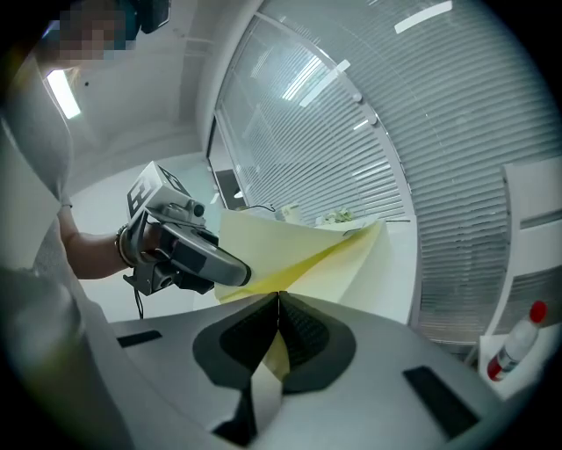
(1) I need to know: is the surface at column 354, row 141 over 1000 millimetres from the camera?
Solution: no
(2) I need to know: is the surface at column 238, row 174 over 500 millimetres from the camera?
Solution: yes
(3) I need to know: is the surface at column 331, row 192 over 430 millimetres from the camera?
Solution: yes
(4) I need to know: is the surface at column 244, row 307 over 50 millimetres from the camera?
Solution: yes
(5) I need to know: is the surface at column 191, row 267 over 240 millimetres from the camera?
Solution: no
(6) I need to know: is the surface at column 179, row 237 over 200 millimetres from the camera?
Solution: no
